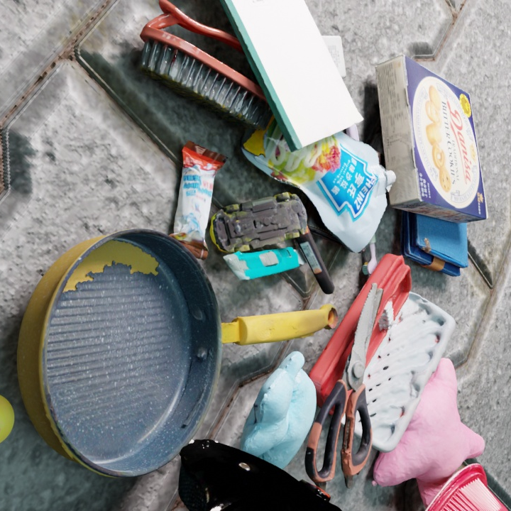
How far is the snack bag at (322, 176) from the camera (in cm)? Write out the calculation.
Opposite edges: (254, 130), (374, 236)
Real size ≈ 17.2 cm
Size in the image = sqrt((374 - 254)^2 + (236 - 130)^2) = 160 px
Focal length ≈ 650 px
Depth = focal length * real size / size in the image = 650 * 17.2 / 160 = 69.9 cm
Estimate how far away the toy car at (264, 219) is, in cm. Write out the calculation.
Opposite edges: (209, 235), (307, 212)
Real size ≈ 10.1 cm
Size in the image = sqrt((307 - 209)^2 + (235 - 212)^2) = 101 px
Depth = focal length * real size / size in the image = 650 * 10.1 / 101 = 65.0 cm
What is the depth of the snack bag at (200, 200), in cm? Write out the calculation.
Opposite edges: (204, 147), (186, 248)
Real size ≈ 9.6 cm
Size in the image = sqrt((204 - 186)^2 + (248 - 147)^2) = 103 px
Depth = focal length * real size / size in the image = 650 * 9.6 / 103 = 60.6 cm
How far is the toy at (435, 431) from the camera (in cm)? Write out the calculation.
Opposite edges: (452, 363), (373, 484)
Real size ≈ 18.4 cm
Size in the image = sqrt((452 - 373)^2 + (484 - 363)^2) = 145 px
Depth = focal length * real size / size in the image = 650 * 18.4 / 145 = 82.5 cm
